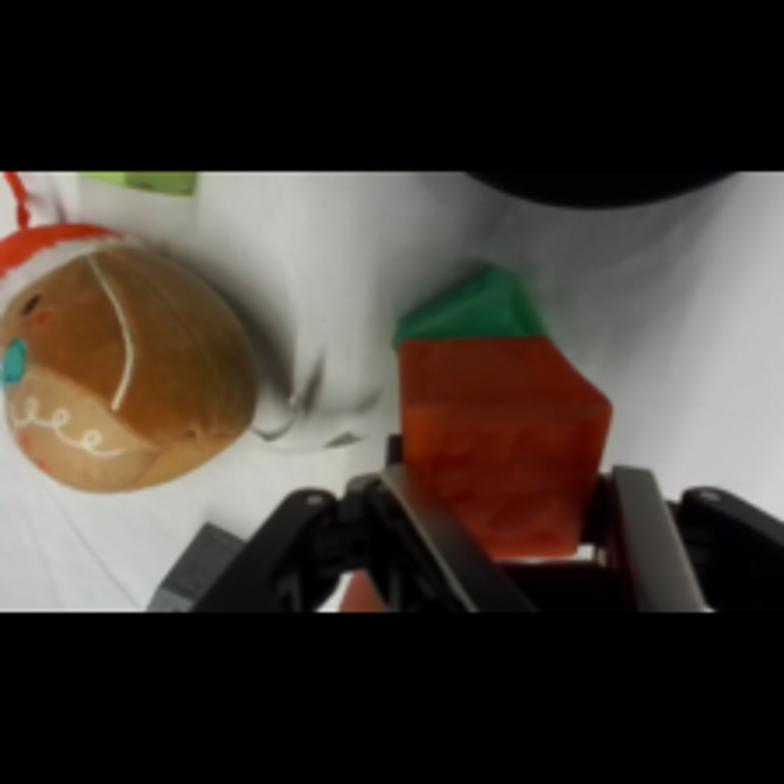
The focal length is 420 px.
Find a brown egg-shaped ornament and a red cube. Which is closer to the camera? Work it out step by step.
Brown egg-shaped ornament: at (120, 372), depth ≈ 13.9 cm
Red cube: at (505, 442), depth ≈ 11.3 cm
Comparison: 11.3 < 13.9
Answer: red cube
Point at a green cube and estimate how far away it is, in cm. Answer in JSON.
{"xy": [474, 309], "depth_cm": 15.6}
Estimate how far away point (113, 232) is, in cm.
18.1
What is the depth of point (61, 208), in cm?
20.1
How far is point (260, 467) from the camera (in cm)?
24.2
